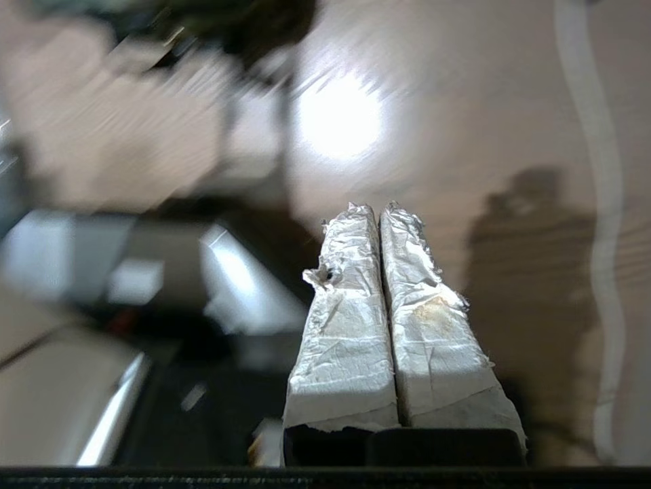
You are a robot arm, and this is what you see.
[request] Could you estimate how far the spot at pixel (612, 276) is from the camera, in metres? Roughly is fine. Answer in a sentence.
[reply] In this image, the depth of the spot at pixel (612, 276) is roughly 0.64 metres.
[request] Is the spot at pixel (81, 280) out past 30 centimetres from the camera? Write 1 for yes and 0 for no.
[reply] 1
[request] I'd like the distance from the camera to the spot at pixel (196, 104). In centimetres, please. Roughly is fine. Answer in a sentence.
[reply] The distance between the lens and the spot at pixel (196, 104) is 71 centimetres.
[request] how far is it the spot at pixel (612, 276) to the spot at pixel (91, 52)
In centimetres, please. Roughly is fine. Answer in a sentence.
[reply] A string stretched from the spot at pixel (612, 276) to the spot at pixel (91, 52) would measure 89 centimetres.
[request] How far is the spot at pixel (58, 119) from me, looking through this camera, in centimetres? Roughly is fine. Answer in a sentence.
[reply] In this image, the depth of the spot at pixel (58, 119) is roughly 76 centimetres.
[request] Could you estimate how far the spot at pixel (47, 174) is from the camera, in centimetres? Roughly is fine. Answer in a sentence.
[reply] In this image, the depth of the spot at pixel (47, 174) is roughly 79 centimetres.
